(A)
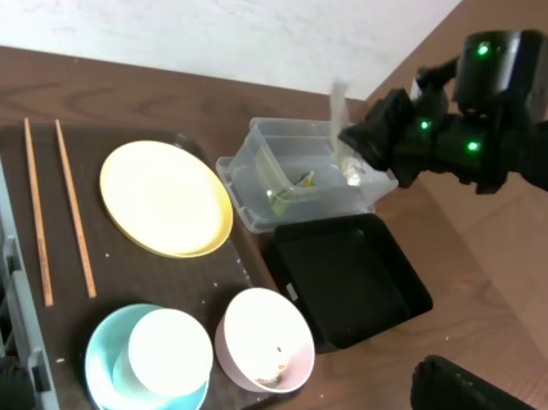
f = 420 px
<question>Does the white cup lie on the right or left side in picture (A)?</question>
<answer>Left</answer>
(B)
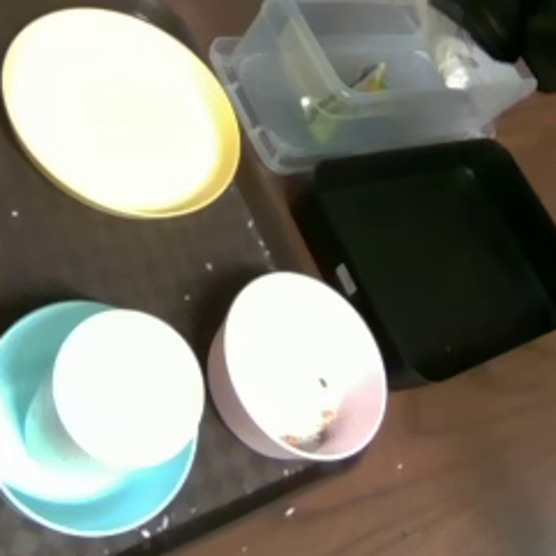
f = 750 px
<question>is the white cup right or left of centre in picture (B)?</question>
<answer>Left</answer>
